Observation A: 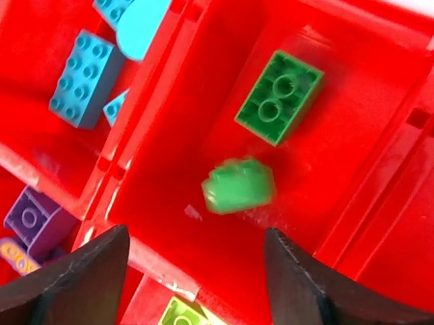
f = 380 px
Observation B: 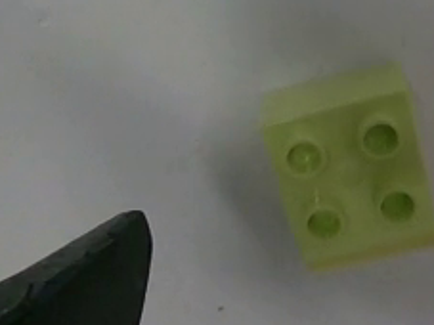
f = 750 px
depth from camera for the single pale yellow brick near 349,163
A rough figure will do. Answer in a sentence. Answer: The estimated depth of the single pale yellow brick near 349,163 from the camera is 6 inches.
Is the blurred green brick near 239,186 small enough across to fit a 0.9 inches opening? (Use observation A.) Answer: nope
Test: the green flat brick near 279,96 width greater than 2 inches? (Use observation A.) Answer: nope
